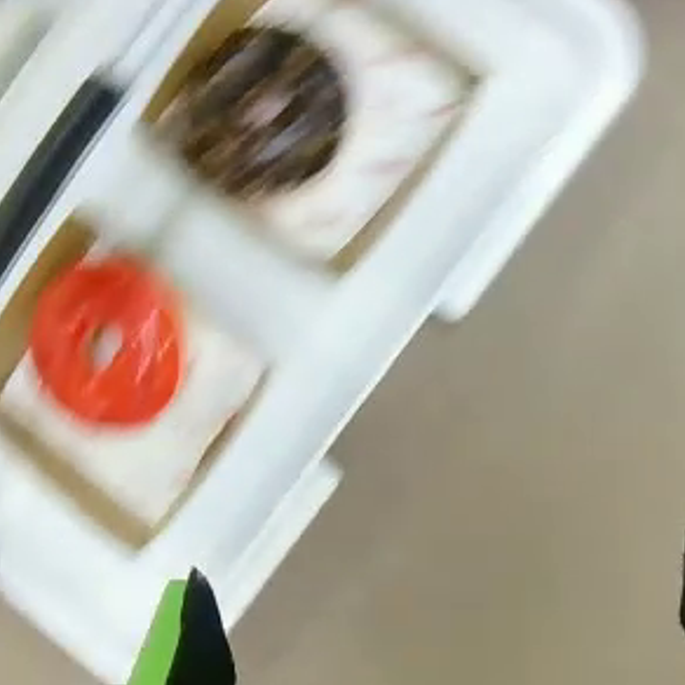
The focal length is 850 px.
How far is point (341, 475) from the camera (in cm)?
45.6
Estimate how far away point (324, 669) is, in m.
0.457
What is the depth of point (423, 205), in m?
0.444
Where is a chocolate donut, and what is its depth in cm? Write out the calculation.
Location: (259, 116)
Endpoints: (202, 176), (323, 55)
Apparent size = sqrt((323 - 202)^2 + (176 - 55)^2) = 171 px
True size: about 8.9 cm
Depth = focal length * true size / apparent size = 850 * 8.9 / 171 = 44.2 cm
